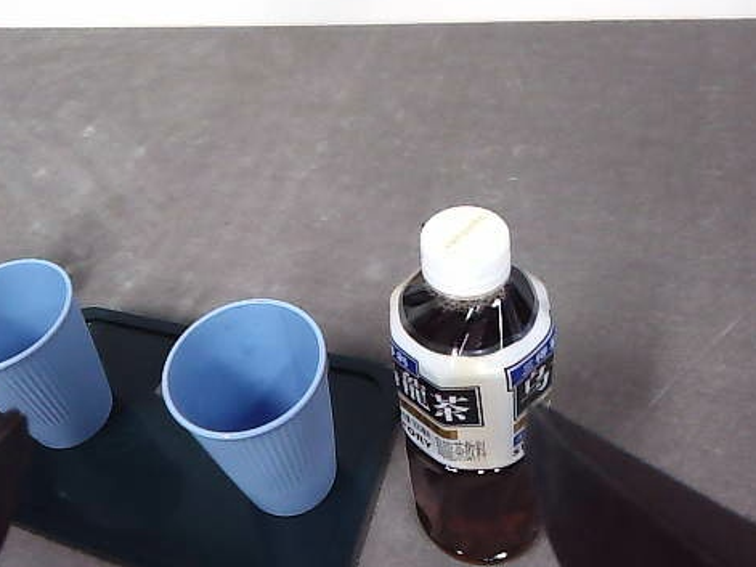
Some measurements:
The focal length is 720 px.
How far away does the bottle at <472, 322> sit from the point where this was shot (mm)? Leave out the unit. 259
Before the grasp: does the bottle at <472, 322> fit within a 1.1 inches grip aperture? No.
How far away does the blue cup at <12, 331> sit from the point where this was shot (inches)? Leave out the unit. 17.9
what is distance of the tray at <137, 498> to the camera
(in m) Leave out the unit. 0.430
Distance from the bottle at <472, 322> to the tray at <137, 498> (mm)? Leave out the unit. 259
